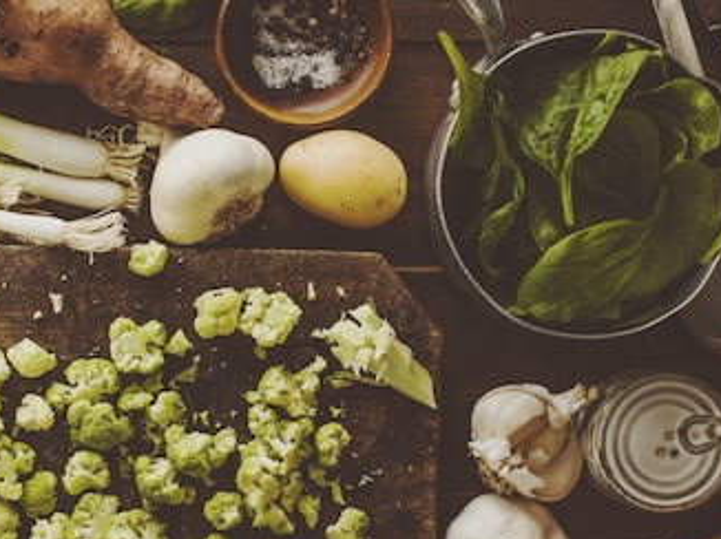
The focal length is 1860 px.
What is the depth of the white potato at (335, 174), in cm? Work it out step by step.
Edges: (279, 181), (408, 181)
Actual span ≈ 6.2 cm
Span in the image = 408 - 279 = 129 px
Distance = focal length · actual span / span in the image = 1860 · 6.2 / 129 = 89.4 cm
